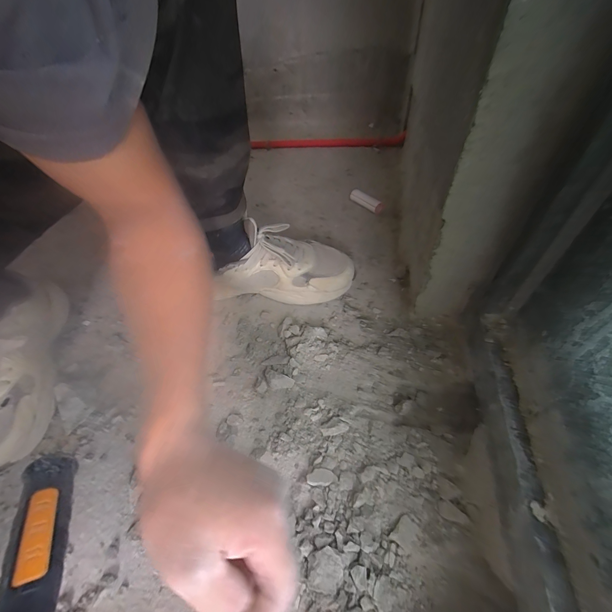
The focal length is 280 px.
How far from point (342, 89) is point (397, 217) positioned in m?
0.57

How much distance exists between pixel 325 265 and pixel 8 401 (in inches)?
16.89

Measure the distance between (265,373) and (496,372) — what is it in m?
0.26

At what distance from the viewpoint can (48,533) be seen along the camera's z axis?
0.22 m

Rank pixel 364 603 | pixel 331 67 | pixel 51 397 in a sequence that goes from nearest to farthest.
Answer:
1. pixel 364 603
2. pixel 51 397
3. pixel 331 67

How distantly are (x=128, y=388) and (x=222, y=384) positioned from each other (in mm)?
132

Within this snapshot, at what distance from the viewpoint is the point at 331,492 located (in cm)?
28.9

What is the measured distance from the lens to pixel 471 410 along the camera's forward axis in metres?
0.35

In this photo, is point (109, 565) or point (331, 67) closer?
point (109, 565)

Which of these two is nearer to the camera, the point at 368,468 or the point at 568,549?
the point at 568,549

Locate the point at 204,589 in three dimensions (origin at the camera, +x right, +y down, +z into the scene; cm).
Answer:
(-5.5, 15.4, 15.4)

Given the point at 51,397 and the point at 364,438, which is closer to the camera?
the point at 364,438

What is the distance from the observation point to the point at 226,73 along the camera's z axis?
252mm

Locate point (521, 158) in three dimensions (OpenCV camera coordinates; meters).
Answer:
(0.180, -0.124, 0.238)

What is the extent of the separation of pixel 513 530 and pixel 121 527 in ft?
1.18

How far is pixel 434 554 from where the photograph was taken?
0.849 ft

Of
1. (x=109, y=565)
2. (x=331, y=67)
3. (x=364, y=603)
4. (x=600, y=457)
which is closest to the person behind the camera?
(x=600, y=457)

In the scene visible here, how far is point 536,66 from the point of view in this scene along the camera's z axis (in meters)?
0.20

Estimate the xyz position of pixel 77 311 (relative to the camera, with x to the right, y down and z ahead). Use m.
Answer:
(-0.392, 0.010, 0.486)

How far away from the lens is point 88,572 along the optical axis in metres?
0.27

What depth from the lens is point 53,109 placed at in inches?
6.11

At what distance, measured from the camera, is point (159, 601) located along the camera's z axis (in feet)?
0.83

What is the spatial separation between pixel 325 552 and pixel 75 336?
0.46 meters
